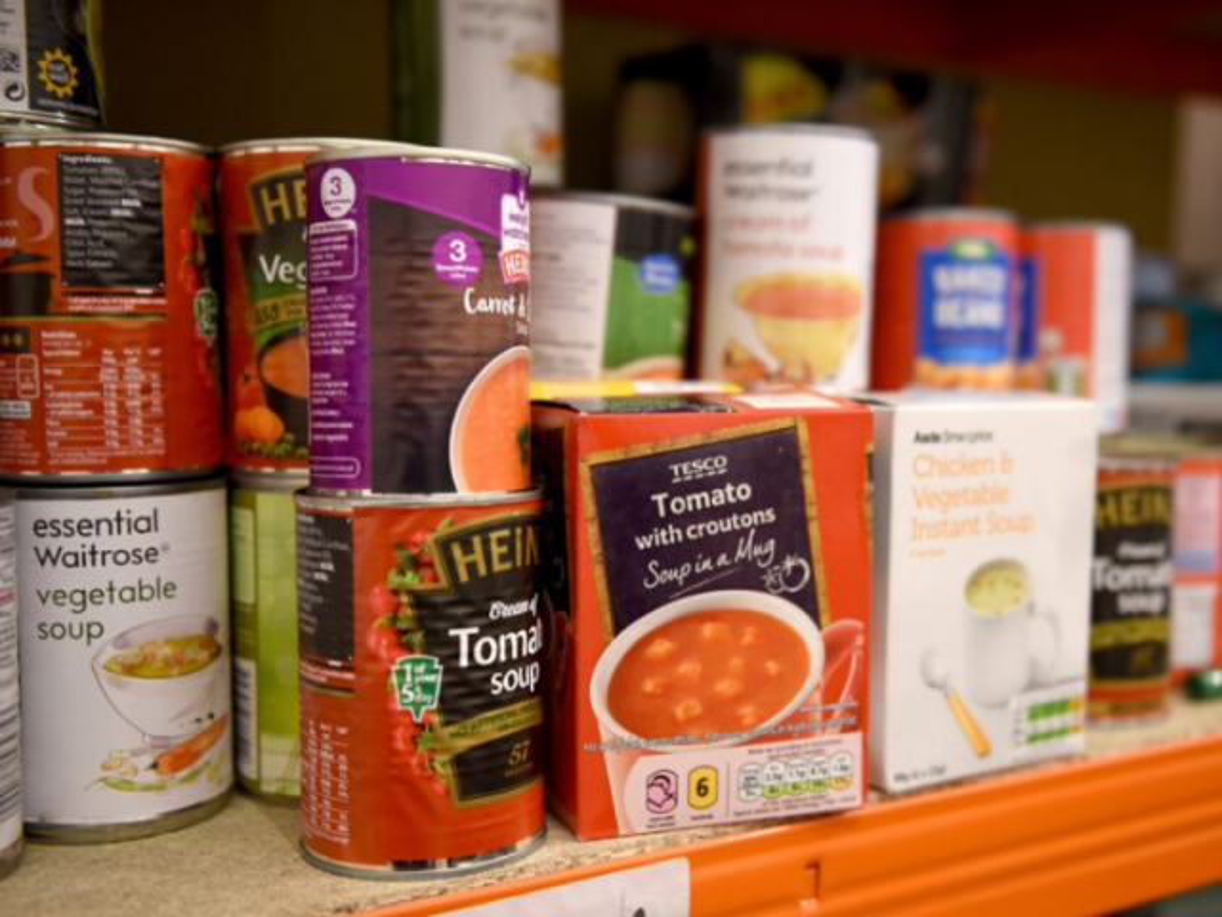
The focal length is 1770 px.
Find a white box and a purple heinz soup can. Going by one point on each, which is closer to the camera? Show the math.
White box: at (1016, 575), depth ≈ 63.5 cm
Purple heinz soup can: at (417, 319), depth ≈ 52.1 cm
Compare the depths: 52.1 < 63.5
Closer: purple heinz soup can
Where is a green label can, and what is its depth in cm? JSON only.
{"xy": [264, 631], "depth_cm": 58.8}
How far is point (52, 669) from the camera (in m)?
0.556
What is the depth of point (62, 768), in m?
0.557
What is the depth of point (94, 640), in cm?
55.7
